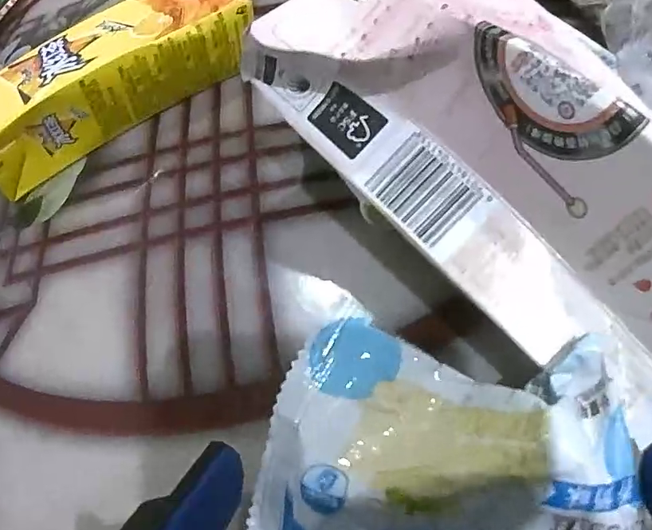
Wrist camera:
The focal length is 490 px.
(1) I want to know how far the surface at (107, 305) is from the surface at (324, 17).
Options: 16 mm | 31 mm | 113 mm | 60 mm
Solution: 113 mm
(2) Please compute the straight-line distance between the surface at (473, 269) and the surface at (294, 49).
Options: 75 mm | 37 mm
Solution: 75 mm
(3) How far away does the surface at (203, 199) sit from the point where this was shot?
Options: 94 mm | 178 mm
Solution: 178 mm
